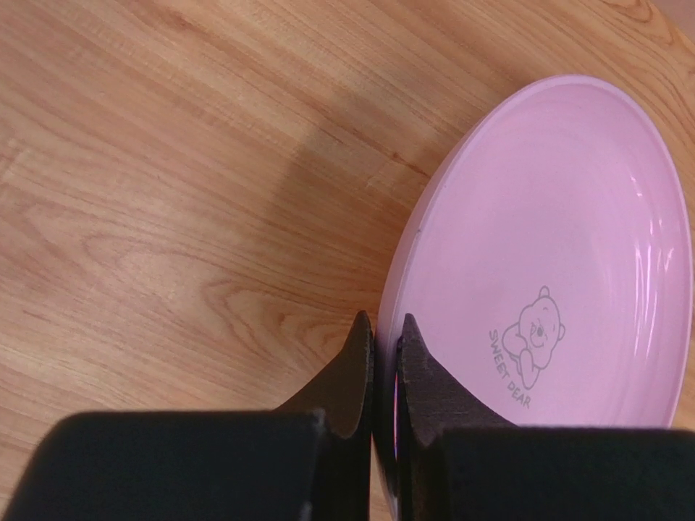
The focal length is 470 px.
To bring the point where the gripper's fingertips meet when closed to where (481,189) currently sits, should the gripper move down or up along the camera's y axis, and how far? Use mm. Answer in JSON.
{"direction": "up", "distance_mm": 45}

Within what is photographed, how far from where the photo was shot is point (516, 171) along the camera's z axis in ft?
0.543

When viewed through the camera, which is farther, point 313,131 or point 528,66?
point 528,66

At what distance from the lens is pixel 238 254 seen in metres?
0.186

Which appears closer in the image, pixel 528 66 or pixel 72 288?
pixel 72 288

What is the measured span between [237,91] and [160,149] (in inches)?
1.39

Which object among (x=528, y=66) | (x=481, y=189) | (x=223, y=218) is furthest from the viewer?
(x=528, y=66)

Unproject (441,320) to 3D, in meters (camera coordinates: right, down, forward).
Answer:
(0.032, 0.020, 0.157)

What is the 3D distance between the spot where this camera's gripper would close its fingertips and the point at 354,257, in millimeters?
54

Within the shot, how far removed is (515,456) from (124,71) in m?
0.184

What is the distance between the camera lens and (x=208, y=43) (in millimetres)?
177

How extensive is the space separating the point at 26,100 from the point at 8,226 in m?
0.042

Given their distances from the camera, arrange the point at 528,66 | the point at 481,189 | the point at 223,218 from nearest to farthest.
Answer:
the point at 481,189, the point at 223,218, the point at 528,66

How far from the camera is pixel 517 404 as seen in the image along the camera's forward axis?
7.00 inches

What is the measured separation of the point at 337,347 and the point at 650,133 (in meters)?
0.156

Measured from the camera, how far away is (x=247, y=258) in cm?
18.7

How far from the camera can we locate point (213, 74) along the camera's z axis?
0.585 feet

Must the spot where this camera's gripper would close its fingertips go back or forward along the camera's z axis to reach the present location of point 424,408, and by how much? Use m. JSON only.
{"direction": "back", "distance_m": 0.073}

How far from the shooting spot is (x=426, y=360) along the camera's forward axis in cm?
10.1

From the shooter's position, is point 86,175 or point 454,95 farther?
point 454,95

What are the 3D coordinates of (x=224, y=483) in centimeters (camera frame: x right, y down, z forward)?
(-0.8, 1.5, 3.2)

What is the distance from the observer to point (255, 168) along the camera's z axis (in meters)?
0.185

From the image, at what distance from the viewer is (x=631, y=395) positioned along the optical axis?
0.202 m

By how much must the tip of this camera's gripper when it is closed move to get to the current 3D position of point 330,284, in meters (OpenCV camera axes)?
(-0.020, -0.011, 0.047)

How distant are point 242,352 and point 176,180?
0.070 meters

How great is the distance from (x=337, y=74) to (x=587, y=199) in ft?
0.371

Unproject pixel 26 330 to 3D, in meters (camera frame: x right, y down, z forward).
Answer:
(-0.111, 0.024, 0.171)
